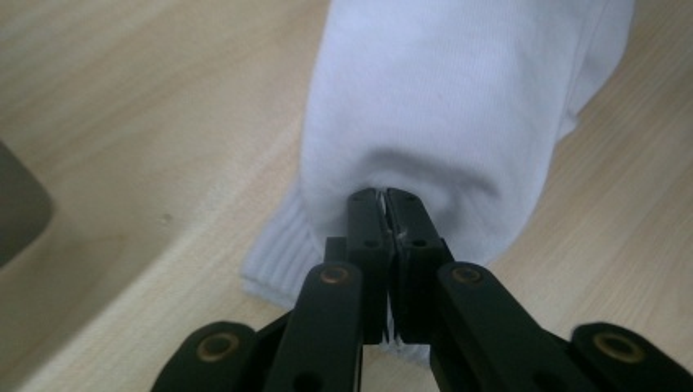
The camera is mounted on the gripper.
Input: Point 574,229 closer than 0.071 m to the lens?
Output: no
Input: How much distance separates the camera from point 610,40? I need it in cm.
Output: about 13.4 cm
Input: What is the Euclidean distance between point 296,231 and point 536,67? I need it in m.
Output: about 0.092 m
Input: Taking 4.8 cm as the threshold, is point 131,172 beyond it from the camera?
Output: yes
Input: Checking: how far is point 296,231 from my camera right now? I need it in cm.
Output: about 12.4 cm
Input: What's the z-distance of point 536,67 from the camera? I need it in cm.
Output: about 10.6 cm
